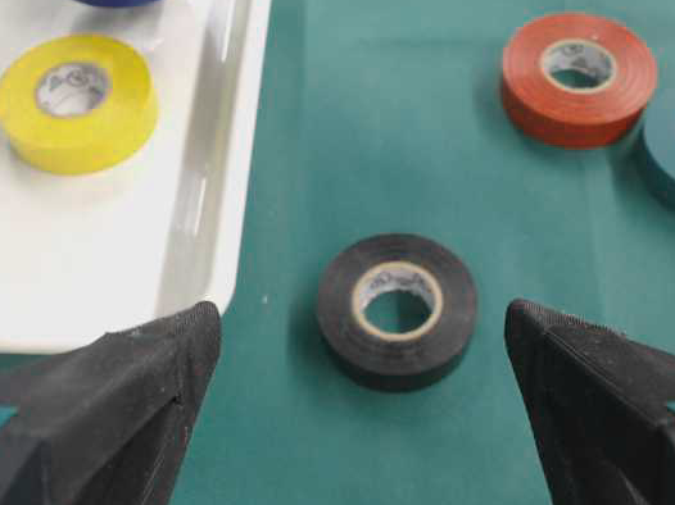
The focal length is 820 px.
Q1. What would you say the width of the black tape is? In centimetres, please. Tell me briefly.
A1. The width of the black tape is 6.4 cm.

